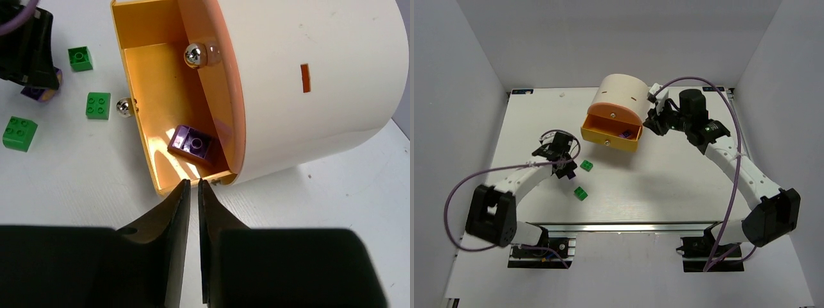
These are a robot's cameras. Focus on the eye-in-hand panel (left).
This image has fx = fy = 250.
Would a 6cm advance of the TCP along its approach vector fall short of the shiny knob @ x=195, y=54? yep
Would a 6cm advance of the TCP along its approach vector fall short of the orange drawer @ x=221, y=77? yep
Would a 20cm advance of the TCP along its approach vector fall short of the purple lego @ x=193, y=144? nope
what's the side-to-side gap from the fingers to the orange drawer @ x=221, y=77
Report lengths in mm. Should be 19mm right.
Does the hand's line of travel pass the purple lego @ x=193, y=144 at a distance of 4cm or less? nope
